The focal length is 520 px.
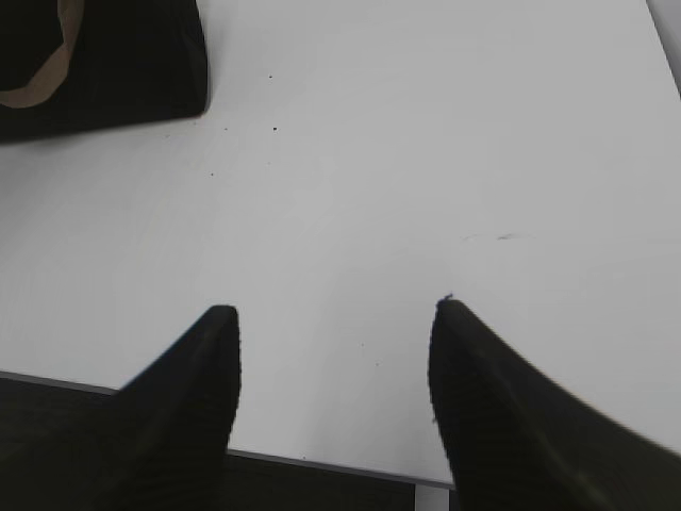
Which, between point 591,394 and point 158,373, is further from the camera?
point 591,394

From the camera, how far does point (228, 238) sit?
0.360m

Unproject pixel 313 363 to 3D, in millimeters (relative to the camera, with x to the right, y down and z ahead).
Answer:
(-18, 75, 308)

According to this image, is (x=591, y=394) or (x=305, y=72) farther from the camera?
(x=305, y=72)

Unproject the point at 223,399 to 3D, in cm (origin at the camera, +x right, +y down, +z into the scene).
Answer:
(-2.4, 3.3, 10.4)

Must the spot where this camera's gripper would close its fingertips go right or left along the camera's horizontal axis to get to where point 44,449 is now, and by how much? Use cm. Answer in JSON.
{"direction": "left", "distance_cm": 3.7}

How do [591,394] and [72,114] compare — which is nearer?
[591,394]

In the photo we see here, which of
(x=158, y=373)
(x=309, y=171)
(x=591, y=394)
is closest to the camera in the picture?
(x=158, y=373)

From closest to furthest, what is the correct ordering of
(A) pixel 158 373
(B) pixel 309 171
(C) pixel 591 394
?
1. (A) pixel 158 373
2. (C) pixel 591 394
3. (B) pixel 309 171

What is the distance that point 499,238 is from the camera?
13.39 inches

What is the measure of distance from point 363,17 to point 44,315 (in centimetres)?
35.0

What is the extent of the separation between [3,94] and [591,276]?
404mm

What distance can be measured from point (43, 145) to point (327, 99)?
224 millimetres

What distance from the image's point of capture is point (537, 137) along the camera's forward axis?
14.99 inches

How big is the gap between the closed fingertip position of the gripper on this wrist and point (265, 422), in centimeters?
19.4

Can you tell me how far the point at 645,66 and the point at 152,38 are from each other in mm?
366

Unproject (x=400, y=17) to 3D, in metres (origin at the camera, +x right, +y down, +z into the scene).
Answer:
(0.051, -0.195, 0.469)

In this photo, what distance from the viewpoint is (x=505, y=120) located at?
0.392m

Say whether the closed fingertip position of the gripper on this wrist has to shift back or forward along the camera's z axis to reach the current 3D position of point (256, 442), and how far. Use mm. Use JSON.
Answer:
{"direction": "forward", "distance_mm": 166}

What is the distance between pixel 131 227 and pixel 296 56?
199 mm

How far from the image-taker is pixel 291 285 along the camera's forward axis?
338 millimetres

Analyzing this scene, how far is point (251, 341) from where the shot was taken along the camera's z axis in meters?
0.320

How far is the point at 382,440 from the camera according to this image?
11.13 inches

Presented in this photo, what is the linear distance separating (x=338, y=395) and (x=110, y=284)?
169 mm

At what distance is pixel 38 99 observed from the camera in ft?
1.206

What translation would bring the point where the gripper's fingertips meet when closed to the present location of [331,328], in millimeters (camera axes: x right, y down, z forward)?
(-6, 31, 198)

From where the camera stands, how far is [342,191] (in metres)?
0.373
